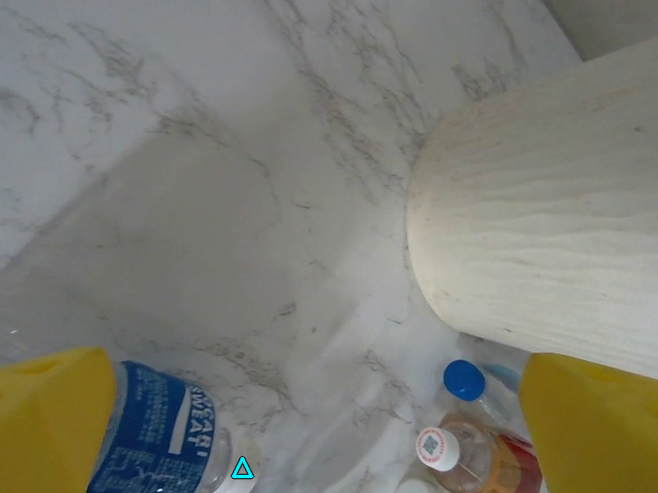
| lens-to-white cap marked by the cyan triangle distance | 22.0 centimetres |
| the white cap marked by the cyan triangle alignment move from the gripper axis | left 3.9 centimetres, down 13.9 centimetres |
